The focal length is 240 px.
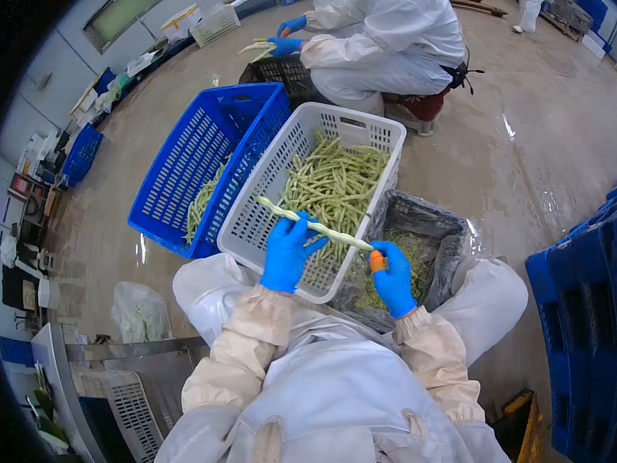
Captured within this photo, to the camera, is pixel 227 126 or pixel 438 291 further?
pixel 227 126

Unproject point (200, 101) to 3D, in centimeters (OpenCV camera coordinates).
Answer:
(-48.9, -56.2, 84.8)

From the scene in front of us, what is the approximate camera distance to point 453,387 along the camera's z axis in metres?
0.263

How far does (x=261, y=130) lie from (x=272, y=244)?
0.487 metres

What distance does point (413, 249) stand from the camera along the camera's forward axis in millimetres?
763

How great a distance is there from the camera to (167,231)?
34.82 inches

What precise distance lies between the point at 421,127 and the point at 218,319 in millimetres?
1010

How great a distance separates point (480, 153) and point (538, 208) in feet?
1.131

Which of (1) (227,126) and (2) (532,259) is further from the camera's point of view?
(1) (227,126)

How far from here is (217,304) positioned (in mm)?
453

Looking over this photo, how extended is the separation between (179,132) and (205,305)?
757mm

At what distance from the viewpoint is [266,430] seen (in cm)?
16.2

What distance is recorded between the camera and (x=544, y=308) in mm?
486

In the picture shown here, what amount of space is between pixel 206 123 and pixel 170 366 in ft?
3.279

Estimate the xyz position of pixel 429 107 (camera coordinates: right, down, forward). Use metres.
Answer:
(0.440, -0.489, 0.731)

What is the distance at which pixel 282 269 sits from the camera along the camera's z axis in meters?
0.371

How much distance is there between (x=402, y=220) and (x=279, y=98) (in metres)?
0.585

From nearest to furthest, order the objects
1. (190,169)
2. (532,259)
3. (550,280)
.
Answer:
(550,280)
(532,259)
(190,169)

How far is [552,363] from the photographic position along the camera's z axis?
1.338 feet

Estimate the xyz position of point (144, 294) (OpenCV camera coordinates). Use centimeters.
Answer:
(-91.0, 31.4, 103.4)

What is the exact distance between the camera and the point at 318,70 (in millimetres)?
615

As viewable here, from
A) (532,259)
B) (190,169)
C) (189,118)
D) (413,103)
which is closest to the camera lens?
(532,259)

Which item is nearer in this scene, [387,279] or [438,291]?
[387,279]
